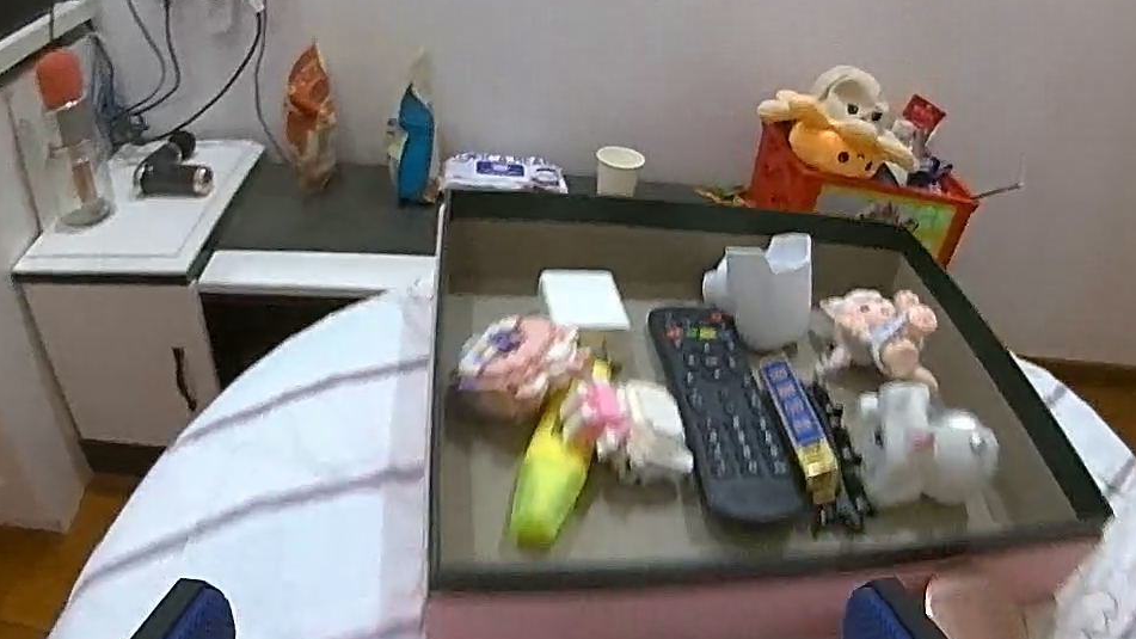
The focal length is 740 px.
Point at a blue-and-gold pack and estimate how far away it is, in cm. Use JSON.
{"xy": [794, 411], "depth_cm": 31.5}
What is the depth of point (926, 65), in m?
1.09
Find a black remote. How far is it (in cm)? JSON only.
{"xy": [717, 411], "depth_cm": 32.4}
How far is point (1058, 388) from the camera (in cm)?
39.2
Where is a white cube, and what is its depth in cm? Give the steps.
Pixel: (584, 302)
Edges: (540, 300), (622, 300)
Size in pixels = 622 - 540 = 82 px
Actual size ≈ 4.1 cm
Depth = focal length · actual size / size in pixels = 740 · 4.1 / 82 = 37.0 cm
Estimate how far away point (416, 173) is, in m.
1.06
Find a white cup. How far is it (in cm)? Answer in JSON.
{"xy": [771, 292], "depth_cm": 35.9}
